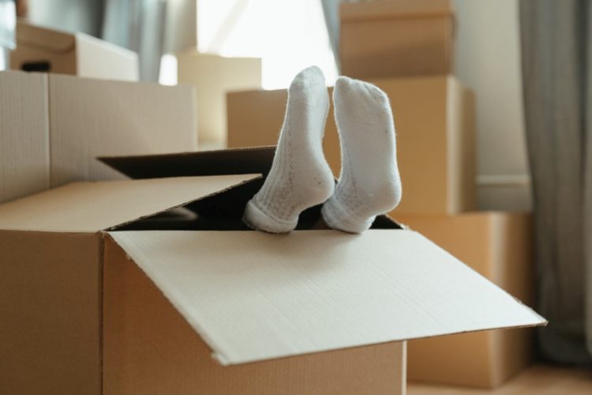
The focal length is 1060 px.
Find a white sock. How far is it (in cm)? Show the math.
Position in the image: (296, 159)
Edges: (275, 232), (320, 69)
Size in pixels = √((320 − 275)² + (232 − 69)²) = 169 px
Actual size ≈ 27.6 cm
Depth = focal length × actual size ÷ size in pixels = 1060 × 27.6 ÷ 169 = 173.1 cm
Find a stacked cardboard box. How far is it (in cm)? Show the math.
Position in the image: (70, 54)
Edges: (16, 43), (138, 69)
Size in pixels = √((138 − 16)² + (69 − 43)²) = 125 px
Actual size ≈ 34.3 cm
Depth = focal length × actual size ÷ size in pixels = 1060 × 34.3 ÷ 125 = 290.9 cm
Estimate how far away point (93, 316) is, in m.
1.647
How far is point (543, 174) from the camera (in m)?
3.173
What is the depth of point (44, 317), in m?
1.712
